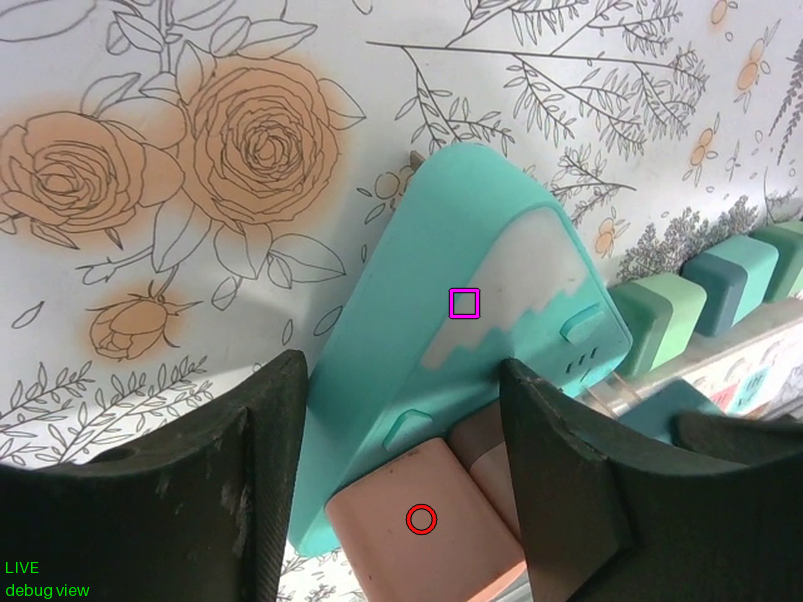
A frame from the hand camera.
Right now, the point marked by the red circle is 4 cm from the gripper tips.
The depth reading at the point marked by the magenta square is 12 cm.
